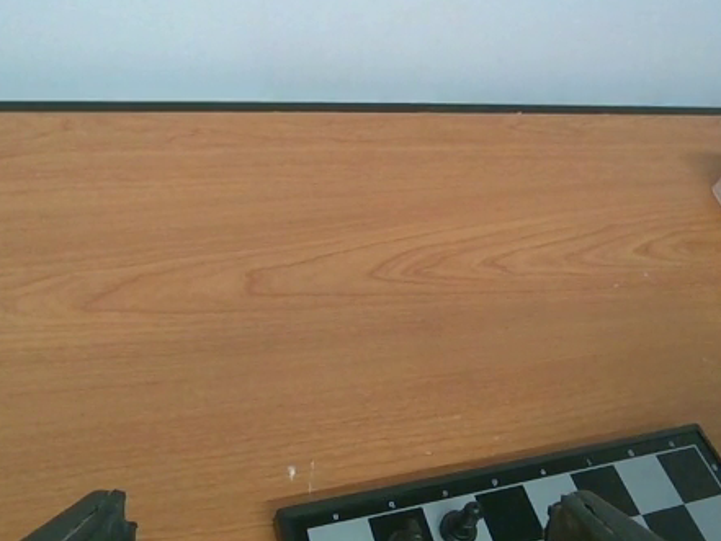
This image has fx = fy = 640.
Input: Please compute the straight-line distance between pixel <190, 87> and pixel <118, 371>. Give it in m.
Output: 0.313
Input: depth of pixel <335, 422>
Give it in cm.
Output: 38.4
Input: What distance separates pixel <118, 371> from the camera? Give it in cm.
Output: 37.6
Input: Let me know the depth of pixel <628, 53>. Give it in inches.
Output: 27.4
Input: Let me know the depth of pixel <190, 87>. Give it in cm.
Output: 58.9
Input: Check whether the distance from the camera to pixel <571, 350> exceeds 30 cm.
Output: Yes.
